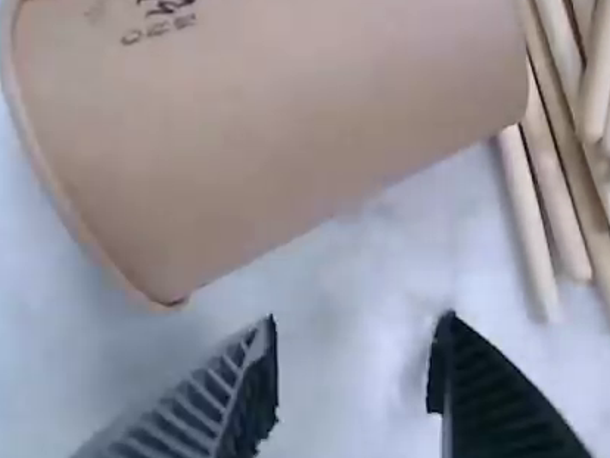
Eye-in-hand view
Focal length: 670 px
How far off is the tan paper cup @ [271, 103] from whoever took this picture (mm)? 105
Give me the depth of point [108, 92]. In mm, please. 104
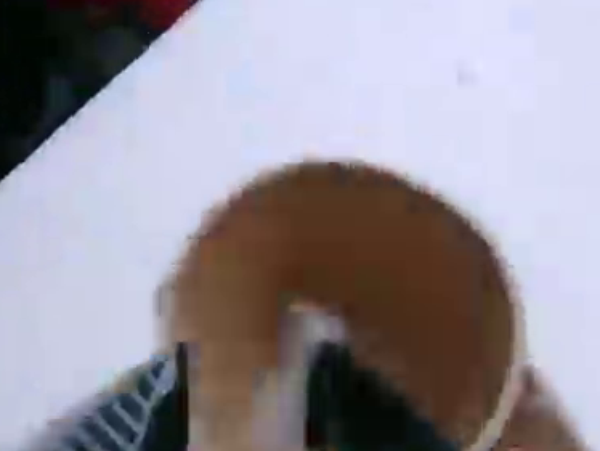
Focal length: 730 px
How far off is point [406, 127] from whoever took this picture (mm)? 341
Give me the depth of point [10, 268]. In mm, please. 328
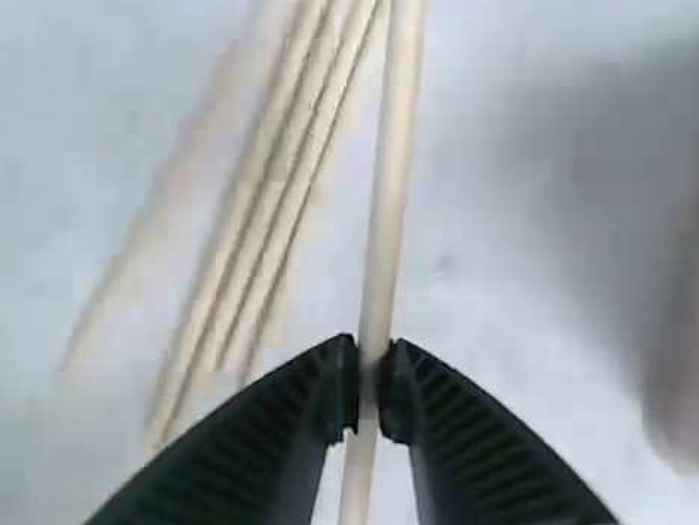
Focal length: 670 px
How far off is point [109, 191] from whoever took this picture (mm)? 214
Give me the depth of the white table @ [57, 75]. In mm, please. 211
